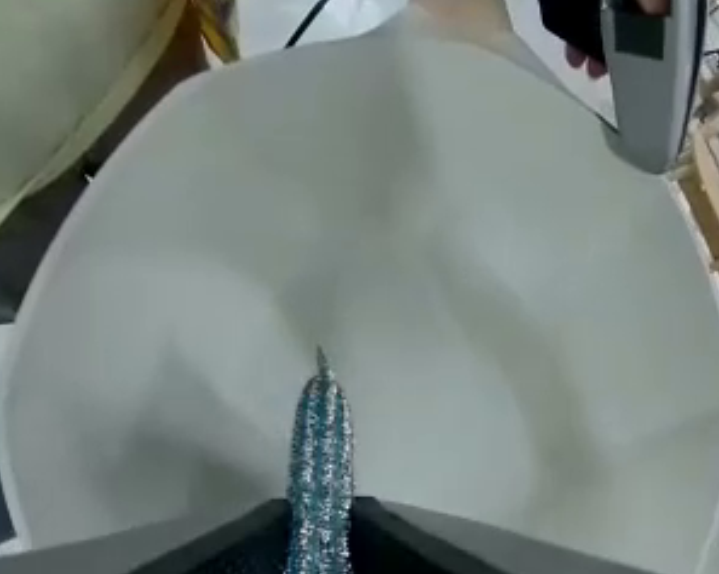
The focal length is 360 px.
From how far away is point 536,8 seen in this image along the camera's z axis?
5.030 ft

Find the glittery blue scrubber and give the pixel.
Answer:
(323, 439)

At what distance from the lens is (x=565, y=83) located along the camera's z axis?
1432 millimetres

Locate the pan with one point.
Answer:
(516, 301)

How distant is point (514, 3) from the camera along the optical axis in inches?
59.55

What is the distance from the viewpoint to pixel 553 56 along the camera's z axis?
1458mm
